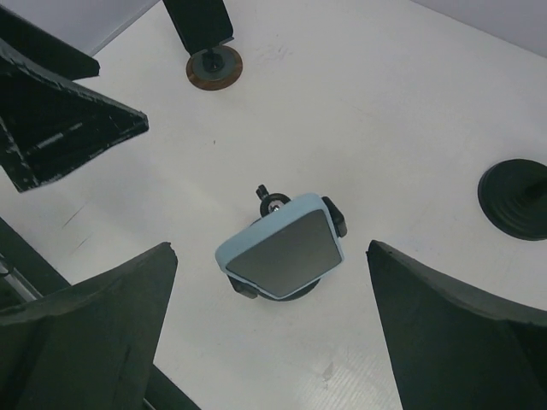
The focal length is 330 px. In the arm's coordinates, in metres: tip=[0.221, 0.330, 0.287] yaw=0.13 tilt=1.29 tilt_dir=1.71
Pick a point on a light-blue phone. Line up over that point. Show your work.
Light-blue phone: pixel (282, 248)
Spot straight below the gripper: (285, 313)
Error right in the image ≈ 0.004 m
Error up in the image ≈ 0.020 m
Image right, in the arm's axes = (cos(yaw), sin(yaw)) = (cos(0.13), sin(0.13)) = (0.992, 0.130)
Image up, in the arm's axes = (-sin(yaw), cos(yaw)) = (-0.130, 0.992)
Move = error right · image right + error up · image up = 0.004 · (0.992, 0.130) + 0.020 · (-0.130, 0.992) = (0.001, 0.020) m
Goal = tip + move = (0.221, 0.330) + (0.001, 0.020) = (0.222, 0.350) m
Distance to move = √(0.001² + 0.020²) = 0.02002 m
Lined up to begin with (within 0.02 m)? 0.02002 ≥ 0.02, so no
